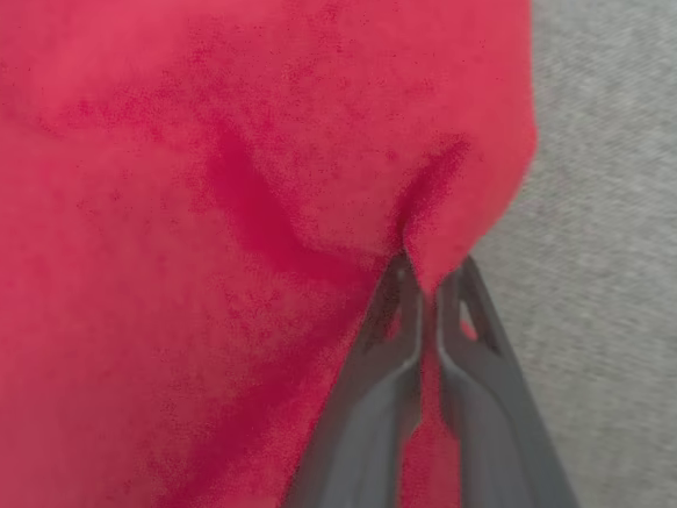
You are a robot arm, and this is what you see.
The photo places the garment near (x=55, y=230) at a depth of 4.7 inches.
The straight-line distance between pixel (x=215, y=149) and pixel (x=137, y=11) is 1.2 inches.
In camera coordinates, pixel (x=148, y=219) has a depth of 4.6 inches.
The camera's distance to pixel (x=5, y=194) comes out to 4.7 inches.
The z-distance from the camera to pixel (x=674, y=260) is 4.3 inches.
Pixel (x=215, y=149) is at a depth of 4.6 inches.
The camera is separated from pixel (x=220, y=176) by 4.6 inches.
Looking through the camera, pixel (x=55, y=488) is about 4.5 inches away.
